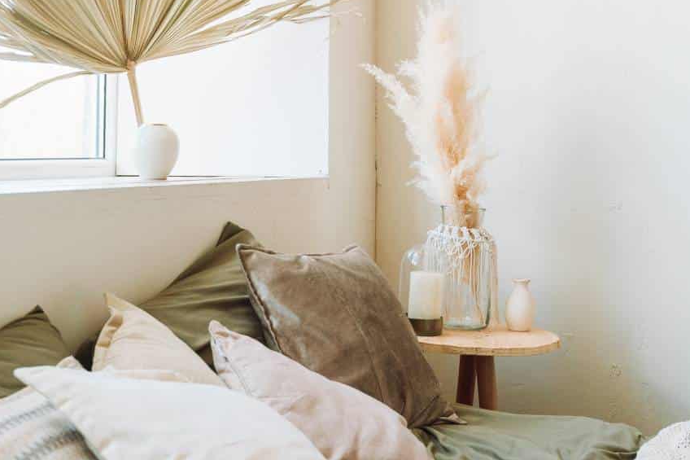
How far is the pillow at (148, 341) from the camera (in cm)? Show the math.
Edges: (92, 361), (221, 384)
True size ≈ 21.1 cm
Apparent size = √((221 − 92)² + (384 − 361)²) = 131 px
Focal length ≈ 1160 px
Distance = focal length × true size ÷ apparent size = 1160 × 21.1 ÷ 131 = 186.8 cm
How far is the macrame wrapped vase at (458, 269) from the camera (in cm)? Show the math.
Edges: (459, 210), (459, 331)
True size ≈ 30.4 cm
Apparent size = 331 − 210 = 121 px
Distance = focal length × true size ÷ apparent size = 1160 × 30.4 ÷ 121 = 291.4 cm
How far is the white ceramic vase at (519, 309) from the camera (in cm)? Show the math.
Edges: (519, 280), (519, 332)
True size ≈ 13.4 cm
Apparent size = 332 − 280 = 52 px
Distance = focal length × true size ÷ apparent size = 1160 × 13.4 ÷ 52 = 298.9 cm
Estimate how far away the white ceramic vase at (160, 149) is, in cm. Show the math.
Edges: (157, 123), (157, 181)
True size ≈ 12.8 cm
Apparent size = 181 − 123 = 58 px
Distance = focal length × true size ÷ apparent size = 1160 × 12.8 ÷ 58 = 256.0 cm
